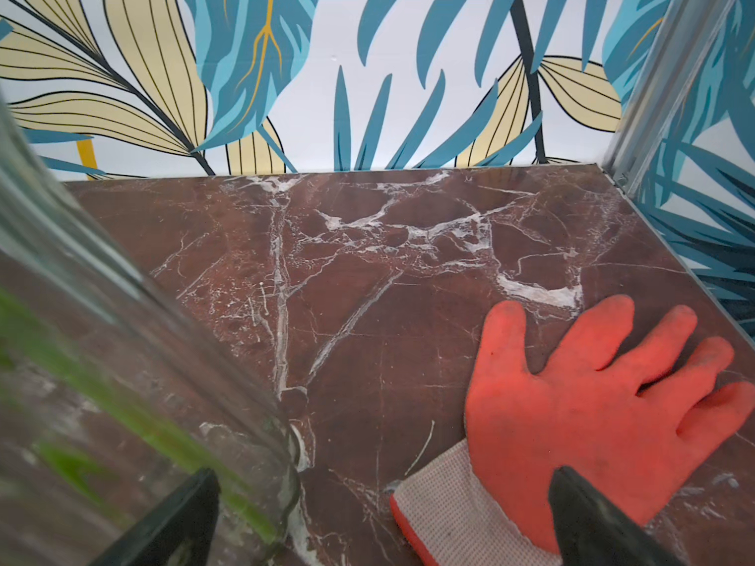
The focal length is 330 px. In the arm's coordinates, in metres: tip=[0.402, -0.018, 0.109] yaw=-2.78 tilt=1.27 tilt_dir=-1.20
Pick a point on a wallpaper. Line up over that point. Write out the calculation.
Wallpaper: at (751, 197)
Spot straight below the gripper: (387, 559)
Gap right in the picture ≈ 0.320 m
Gap up in the picture ≈ 0.233 m
Picture right, in the arm's axes = (cos(yaw), sin(yaw)) = (cos(-2.78), sin(-2.78)) = (-0.935, -0.354)
Picture up, in the arm's axes = (-sin(yaw), cos(yaw)) = (0.354, -0.935)
Move = gap right · picture right + gap up · picture up = 0.320 · (-0.935, -0.354) + 0.233 · (0.354, -0.935) = (-0.217, -0.331) m
Target = tip + move = (0.402, -0.018) + (-0.217, -0.331) = (0.185, -0.349) m
Distance to move = √((-0.217)² + (-0.331)²) = 0.396 m
Lined up before moving (within 0.02 m)? 0.396 ≥ 0.02, so no
